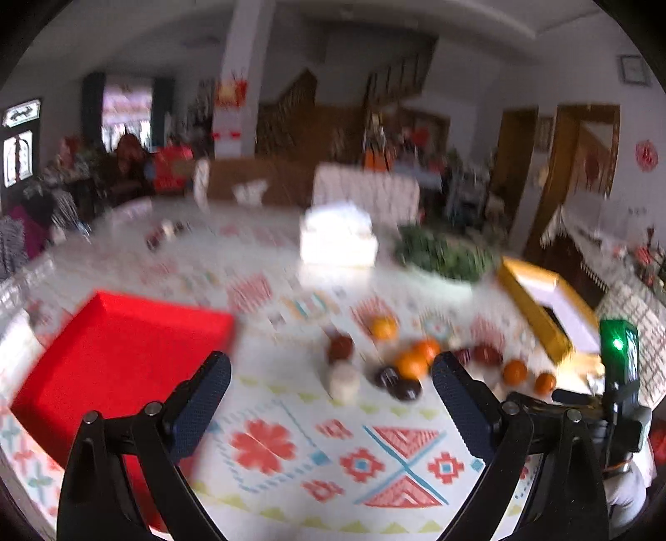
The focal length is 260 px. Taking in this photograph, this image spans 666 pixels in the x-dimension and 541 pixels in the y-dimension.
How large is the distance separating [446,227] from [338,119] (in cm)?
242.8

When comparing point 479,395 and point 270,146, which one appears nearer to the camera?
point 479,395

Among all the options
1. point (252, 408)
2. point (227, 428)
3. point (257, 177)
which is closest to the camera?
point (227, 428)

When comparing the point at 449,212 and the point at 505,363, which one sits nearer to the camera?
the point at 505,363

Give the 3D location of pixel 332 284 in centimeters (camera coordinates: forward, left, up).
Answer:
(41.2, 0.0, -0.6)

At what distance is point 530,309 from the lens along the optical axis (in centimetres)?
37.8

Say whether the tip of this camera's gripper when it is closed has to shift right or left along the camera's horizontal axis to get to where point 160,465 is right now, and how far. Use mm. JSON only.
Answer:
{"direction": "left", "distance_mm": 42}

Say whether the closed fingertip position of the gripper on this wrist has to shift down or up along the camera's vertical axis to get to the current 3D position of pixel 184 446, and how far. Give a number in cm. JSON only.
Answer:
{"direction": "down", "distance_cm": 1.9}

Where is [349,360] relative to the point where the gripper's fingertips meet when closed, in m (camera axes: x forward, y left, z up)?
(0.135, -0.018, -0.051)

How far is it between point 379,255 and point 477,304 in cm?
22.5

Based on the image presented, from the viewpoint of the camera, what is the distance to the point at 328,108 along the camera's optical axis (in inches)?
140.73

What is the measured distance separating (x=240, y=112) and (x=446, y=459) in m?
2.849

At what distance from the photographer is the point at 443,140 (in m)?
3.857

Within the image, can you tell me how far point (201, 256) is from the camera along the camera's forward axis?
438 mm

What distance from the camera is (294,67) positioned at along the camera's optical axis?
132.92 inches

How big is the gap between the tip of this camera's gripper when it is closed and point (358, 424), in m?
0.129

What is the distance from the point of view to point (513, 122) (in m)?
2.462

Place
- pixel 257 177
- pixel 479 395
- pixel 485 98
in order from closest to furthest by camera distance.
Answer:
pixel 479 395, pixel 257 177, pixel 485 98

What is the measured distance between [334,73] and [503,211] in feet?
12.224

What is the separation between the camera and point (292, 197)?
93.9 cm

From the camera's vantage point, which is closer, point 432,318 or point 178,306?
point 178,306

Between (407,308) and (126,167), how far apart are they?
149.74 inches

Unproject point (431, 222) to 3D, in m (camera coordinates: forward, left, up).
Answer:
(3.494, -1.448, 0.855)

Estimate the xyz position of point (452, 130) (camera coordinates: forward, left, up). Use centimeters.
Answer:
(369.2, -217.8, 272.6)

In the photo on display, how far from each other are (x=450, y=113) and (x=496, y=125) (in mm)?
943

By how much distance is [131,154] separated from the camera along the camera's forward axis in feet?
7.509

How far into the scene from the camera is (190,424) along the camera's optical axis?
0.067 metres
